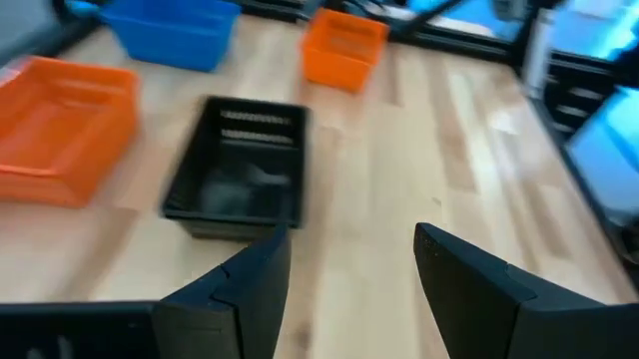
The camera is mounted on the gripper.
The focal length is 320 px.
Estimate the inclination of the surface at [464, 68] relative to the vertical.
90°
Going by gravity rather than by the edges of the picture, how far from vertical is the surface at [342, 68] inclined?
10°
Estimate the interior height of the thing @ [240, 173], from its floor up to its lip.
5.1 cm
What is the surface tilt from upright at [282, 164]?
86°
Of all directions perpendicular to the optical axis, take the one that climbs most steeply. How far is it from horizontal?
43°
